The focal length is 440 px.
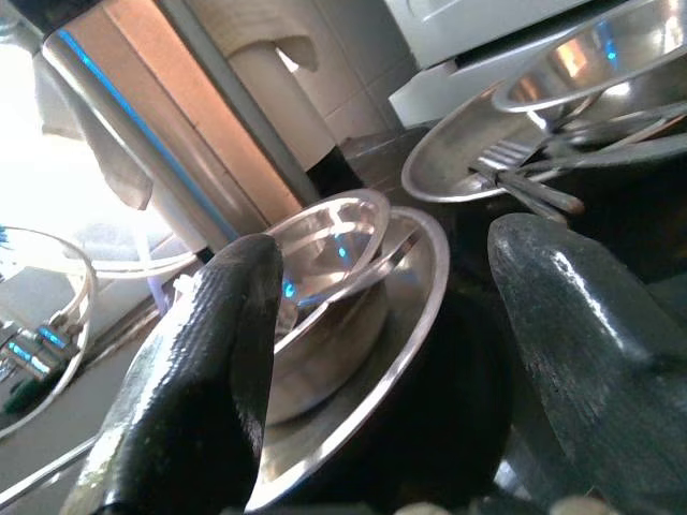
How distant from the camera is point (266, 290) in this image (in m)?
0.082

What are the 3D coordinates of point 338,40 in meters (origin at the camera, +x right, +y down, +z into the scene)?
(-0.008, -0.293, 0.602)

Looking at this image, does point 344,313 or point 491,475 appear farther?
point 344,313

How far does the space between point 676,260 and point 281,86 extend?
376 millimetres

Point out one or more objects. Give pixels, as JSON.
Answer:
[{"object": "bowl", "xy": [322, 279]}]

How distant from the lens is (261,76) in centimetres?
41.2

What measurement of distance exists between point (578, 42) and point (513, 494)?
0.241 m

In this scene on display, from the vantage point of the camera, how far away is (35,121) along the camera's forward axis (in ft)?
1.314

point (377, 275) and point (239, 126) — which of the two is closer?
point (377, 275)

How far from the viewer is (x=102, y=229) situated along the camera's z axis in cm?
52.3

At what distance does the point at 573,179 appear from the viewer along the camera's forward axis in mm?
170

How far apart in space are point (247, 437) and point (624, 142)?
6.42 inches

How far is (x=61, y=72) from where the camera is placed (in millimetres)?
313

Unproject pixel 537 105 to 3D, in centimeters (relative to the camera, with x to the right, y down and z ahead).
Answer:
(9.0, -6.7, 20.1)

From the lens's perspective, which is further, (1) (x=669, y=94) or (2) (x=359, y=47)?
(2) (x=359, y=47)

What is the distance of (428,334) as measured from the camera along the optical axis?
5.97 inches

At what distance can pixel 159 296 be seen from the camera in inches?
19.81

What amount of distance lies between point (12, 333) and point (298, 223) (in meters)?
0.284
